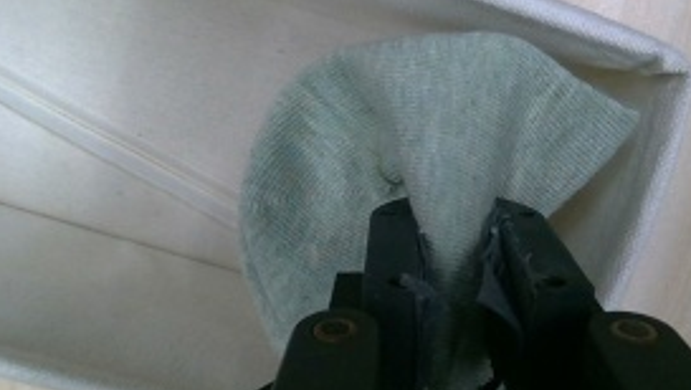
* **spatial distance the grey-green cloth at (426, 143) to the spot at (229, 226):** 5.1 inches
* **range the spot at (107, 130) to the spot at (170, 249):** 1.9 inches
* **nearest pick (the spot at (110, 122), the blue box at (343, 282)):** not in this picture
